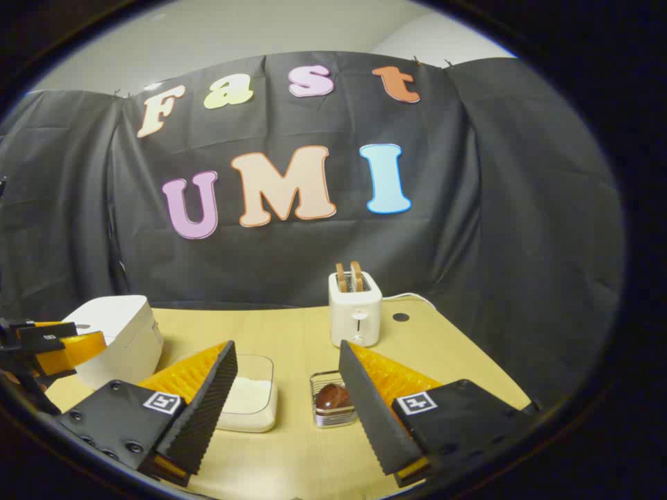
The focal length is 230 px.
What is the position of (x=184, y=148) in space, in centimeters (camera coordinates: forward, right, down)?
(68.9, -60.0, -50.4)

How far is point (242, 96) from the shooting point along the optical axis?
677mm

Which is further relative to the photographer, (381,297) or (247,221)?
(247,221)

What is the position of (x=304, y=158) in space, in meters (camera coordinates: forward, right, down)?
(0.772, -0.096, -0.392)

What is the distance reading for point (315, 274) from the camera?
2.822 ft

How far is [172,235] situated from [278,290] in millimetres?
536

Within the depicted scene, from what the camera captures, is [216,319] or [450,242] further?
[450,242]

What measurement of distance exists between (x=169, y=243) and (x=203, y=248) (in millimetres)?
179

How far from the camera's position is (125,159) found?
62.2cm

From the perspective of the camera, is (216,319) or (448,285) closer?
(216,319)

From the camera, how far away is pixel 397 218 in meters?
0.82

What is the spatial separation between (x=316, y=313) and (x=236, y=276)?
372 mm

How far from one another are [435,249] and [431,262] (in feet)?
0.20

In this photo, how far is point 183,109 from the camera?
0.64 meters

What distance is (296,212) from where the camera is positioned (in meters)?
0.81

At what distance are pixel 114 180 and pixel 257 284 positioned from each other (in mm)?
929

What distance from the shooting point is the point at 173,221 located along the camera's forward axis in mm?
752

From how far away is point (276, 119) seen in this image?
728 millimetres

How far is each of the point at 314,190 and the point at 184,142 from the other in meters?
0.62

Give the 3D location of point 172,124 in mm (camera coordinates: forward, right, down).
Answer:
(648, -681, -666)

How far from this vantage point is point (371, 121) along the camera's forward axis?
759 millimetres
